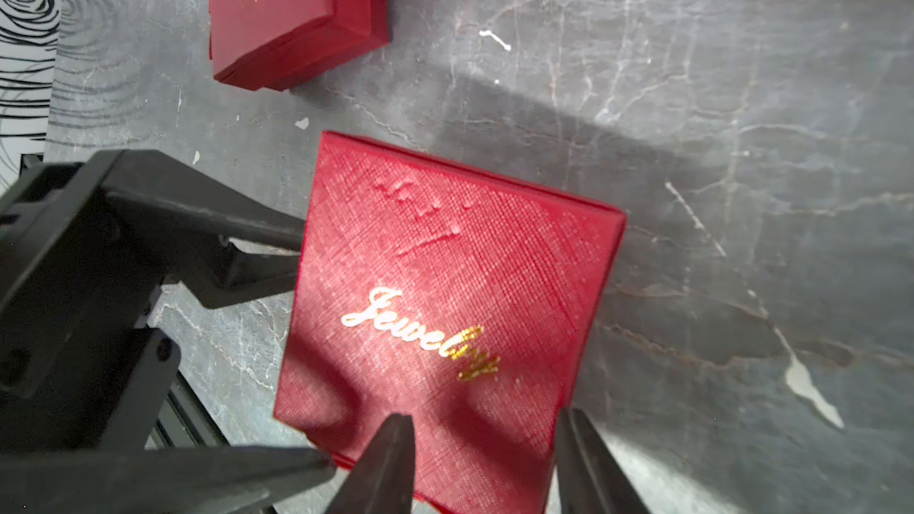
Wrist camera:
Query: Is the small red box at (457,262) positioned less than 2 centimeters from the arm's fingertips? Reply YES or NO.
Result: NO.
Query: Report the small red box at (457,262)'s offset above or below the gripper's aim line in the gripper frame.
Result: Up by 3.1 centimeters.
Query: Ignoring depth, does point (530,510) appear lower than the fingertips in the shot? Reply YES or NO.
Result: YES.
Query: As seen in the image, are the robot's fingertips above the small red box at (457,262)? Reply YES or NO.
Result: NO.
